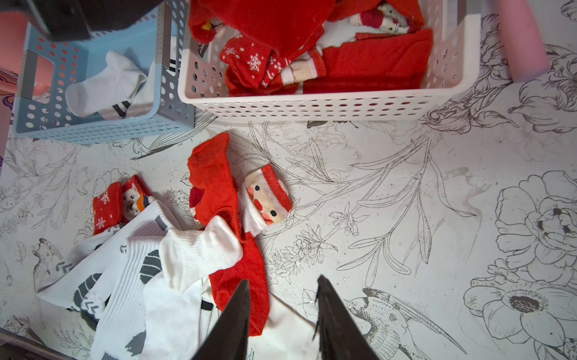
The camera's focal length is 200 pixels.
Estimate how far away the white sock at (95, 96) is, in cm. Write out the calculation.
Actual span ~ 14.9 cm
Edge pixels: (75, 114), (133, 64)
Span in pixels = sqrt((133 - 75)**2 + (114 - 64)**2) = 77 px
Depth = focal length * actual span / span in pixels = 200 * 14.9 / 77 = 38.7 cm
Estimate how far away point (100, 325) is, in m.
0.290
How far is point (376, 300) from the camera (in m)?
0.239
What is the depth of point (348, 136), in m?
0.267
